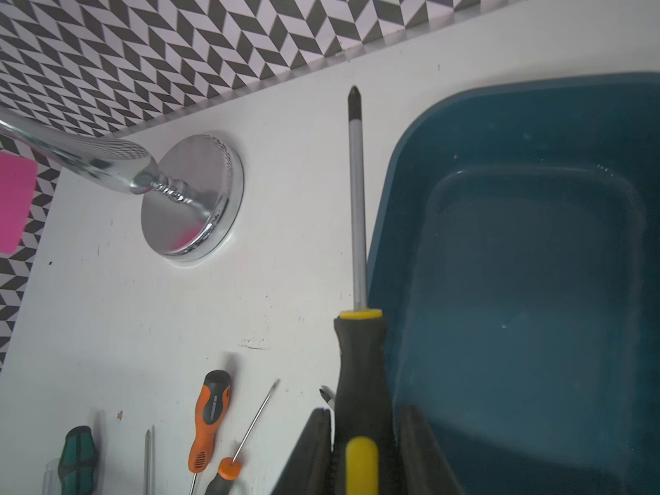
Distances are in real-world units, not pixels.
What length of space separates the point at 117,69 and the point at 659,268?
568 mm

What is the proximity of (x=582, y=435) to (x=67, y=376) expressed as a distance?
551 mm

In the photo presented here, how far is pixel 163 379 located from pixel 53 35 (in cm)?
40.0

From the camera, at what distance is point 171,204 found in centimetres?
33.7

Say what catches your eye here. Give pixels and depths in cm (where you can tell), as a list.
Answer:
- screwdriver (357,206)
- storage box (532,279): 18.0 cm

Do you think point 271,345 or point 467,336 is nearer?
point 467,336

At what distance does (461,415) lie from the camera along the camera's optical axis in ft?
0.58

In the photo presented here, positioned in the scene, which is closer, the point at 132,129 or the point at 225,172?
the point at 225,172

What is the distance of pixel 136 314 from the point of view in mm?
355

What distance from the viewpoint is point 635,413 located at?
13.4 cm

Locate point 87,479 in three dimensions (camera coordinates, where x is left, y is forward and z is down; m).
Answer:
(0.255, 0.298, 0.229)

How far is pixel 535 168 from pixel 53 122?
710 mm

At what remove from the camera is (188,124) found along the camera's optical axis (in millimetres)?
411

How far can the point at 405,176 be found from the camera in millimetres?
196

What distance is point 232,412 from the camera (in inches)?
10.23

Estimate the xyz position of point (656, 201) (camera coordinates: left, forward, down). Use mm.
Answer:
(-184, 147, -25)

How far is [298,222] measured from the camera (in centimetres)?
28.3
